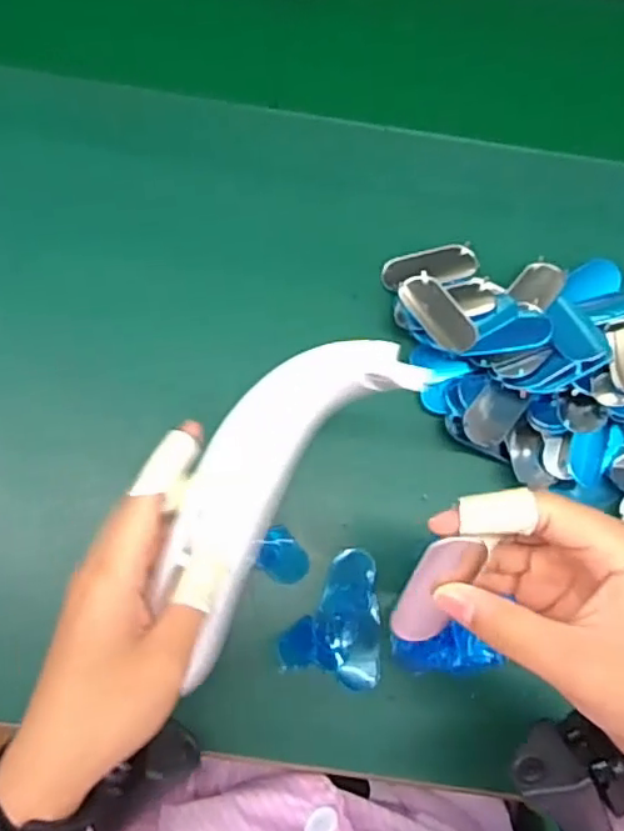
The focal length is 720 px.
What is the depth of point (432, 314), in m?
0.413
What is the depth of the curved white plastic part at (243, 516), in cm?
33.1
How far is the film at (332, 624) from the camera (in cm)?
40.2
